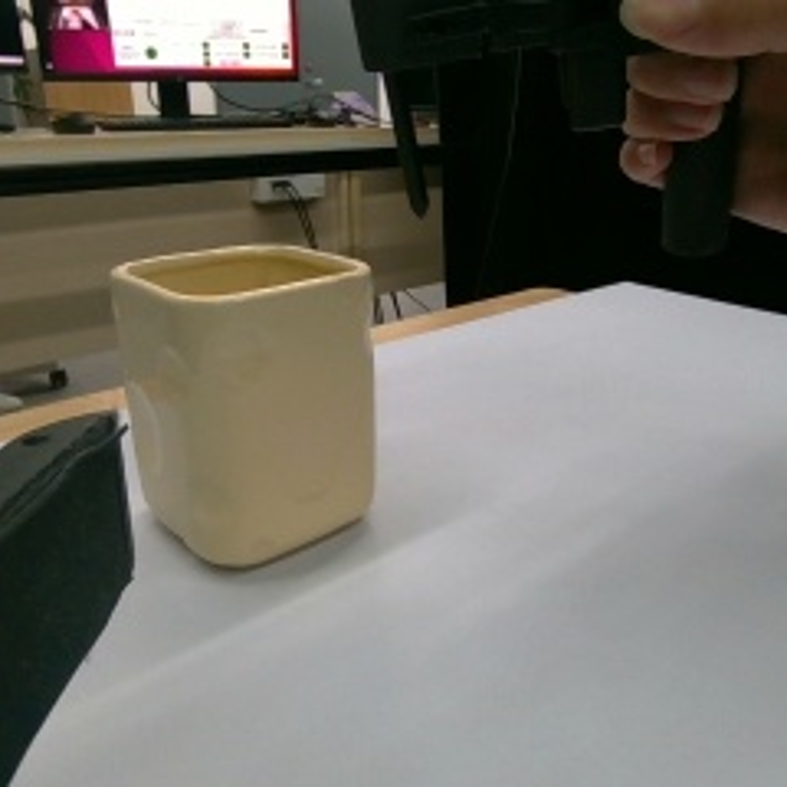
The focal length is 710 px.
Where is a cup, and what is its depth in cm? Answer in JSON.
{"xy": [244, 319], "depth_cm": 23.4}
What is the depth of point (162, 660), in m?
0.23
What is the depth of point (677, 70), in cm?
21.4
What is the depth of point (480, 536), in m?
0.30
